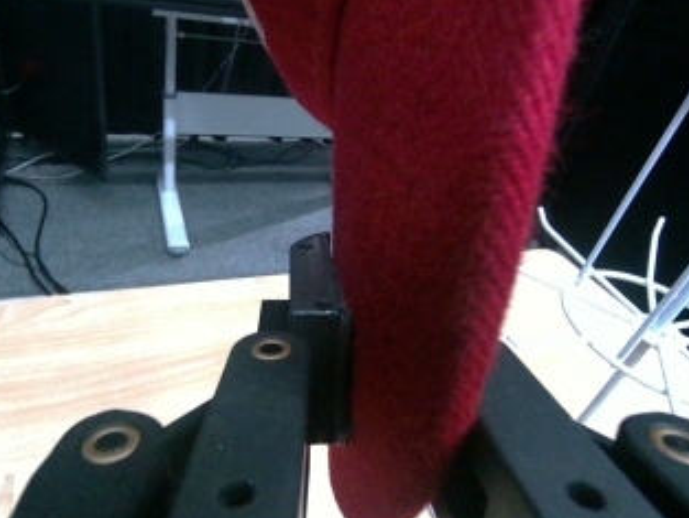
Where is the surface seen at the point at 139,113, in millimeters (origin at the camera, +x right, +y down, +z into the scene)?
(-858, -609, 1924)

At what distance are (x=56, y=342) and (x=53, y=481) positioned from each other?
429 mm

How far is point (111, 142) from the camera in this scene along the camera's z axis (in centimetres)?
191.0

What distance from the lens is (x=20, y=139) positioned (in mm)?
1800

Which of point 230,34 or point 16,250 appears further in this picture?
point 230,34

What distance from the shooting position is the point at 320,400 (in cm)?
8.3

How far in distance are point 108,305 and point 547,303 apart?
1.745ft

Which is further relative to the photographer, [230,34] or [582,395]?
[230,34]

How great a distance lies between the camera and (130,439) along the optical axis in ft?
0.19

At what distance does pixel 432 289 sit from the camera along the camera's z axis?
0.06 m

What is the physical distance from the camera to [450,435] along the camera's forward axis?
68mm

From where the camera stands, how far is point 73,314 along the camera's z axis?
0.44 metres

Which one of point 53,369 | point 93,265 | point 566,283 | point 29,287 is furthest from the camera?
point 93,265

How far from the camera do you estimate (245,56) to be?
180.4 centimetres

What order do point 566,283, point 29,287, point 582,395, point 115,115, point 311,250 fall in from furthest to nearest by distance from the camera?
1. point 115,115
2. point 29,287
3. point 566,283
4. point 582,395
5. point 311,250

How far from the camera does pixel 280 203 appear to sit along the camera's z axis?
1.85 metres

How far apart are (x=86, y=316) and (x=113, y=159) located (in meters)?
1.61

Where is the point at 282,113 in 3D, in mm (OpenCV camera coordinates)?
(-228, -532, 1736)

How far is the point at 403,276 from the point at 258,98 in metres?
1.72

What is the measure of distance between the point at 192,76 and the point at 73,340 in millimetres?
1589

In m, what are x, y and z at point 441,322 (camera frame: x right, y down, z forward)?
(0.012, 0.008, 0.063)

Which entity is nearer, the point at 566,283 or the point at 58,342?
the point at 58,342
